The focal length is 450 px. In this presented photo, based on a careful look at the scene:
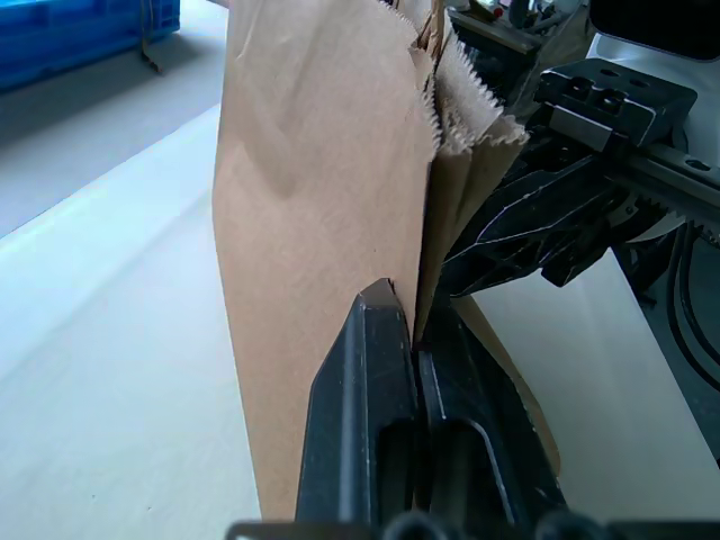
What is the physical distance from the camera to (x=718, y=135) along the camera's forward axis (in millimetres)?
131

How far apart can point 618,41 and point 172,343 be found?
0.648 ft

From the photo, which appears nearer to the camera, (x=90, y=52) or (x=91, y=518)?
(x=91, y=518)

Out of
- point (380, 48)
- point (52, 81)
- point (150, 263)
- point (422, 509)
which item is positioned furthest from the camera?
point (52, 81)

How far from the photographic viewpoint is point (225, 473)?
155 mm

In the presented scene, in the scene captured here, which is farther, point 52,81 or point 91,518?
point 52,81

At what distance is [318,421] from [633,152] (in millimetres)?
116

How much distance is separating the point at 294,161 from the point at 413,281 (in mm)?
79

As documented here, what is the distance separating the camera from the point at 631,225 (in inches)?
6.30

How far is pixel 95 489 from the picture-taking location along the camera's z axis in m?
0.14

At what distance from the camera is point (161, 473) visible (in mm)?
151

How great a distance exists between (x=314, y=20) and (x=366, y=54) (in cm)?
3.5

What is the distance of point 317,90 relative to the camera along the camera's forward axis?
0.12 meters

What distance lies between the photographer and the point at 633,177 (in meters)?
0.12

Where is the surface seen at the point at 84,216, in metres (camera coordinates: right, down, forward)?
(-0.141, -0.028, 0.227)

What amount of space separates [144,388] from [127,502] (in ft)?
0.14

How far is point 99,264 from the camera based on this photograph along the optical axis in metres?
0.21

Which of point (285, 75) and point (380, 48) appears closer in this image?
point (380, 48)

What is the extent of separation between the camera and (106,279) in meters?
0.20

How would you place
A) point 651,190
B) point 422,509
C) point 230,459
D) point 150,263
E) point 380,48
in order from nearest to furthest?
point 422,509 → point 380,48 → point 651,190 → point 230,459 → point 150,263

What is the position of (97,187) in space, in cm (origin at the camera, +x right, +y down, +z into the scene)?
(-14.6, -4.7, 24.7)

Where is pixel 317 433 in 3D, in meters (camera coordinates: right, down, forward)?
(-0.005, 0.022, 0.059)
